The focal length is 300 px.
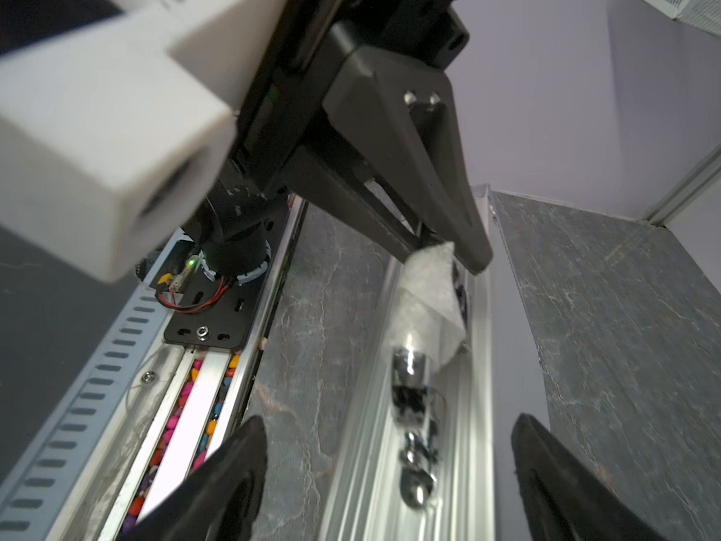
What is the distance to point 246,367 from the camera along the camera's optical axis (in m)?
0.30

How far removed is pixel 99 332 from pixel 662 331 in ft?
2.23

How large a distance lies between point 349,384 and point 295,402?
51mm

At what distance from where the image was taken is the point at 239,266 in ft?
1.09

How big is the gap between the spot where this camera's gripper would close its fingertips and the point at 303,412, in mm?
207

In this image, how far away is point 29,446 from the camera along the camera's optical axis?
250mm

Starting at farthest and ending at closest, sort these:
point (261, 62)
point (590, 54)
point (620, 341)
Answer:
point (590, 54) > point (620, 341) > point (261, 62)

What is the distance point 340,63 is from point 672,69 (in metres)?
0.67

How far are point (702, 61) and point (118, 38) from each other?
74.5 centimetres

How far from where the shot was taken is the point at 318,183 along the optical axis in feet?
0.37

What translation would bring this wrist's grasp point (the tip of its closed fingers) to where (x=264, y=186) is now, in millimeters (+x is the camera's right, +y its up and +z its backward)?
(-47, 80, -27)

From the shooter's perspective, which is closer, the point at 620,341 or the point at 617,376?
the point at 617,376

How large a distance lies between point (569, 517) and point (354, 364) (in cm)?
26.1

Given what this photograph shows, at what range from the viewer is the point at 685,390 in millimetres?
343

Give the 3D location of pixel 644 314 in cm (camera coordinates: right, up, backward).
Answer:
(41.6, -6.1, -41.0)

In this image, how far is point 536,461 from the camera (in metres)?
0.08

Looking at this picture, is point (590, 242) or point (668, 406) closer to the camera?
point (668, 406)

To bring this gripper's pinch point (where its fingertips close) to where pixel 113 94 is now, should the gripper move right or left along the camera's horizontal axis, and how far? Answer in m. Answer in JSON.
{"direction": "left", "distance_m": 0.046}

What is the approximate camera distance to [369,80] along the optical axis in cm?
8.6

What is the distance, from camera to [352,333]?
335 mm

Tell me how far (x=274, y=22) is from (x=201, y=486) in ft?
0.37

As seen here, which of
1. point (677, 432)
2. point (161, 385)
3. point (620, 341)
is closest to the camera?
point (161, 385)

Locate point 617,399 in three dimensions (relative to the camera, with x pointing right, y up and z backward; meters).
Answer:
(0.295, -0.138, -0.325)

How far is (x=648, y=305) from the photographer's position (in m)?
0.42

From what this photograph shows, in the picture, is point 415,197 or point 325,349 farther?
point 325,349

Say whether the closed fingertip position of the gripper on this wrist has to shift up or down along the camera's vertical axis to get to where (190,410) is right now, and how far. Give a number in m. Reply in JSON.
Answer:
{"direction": "down", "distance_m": 0.063}

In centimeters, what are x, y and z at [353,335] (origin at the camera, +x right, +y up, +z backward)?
(-0.6, -6.5, -33.4)
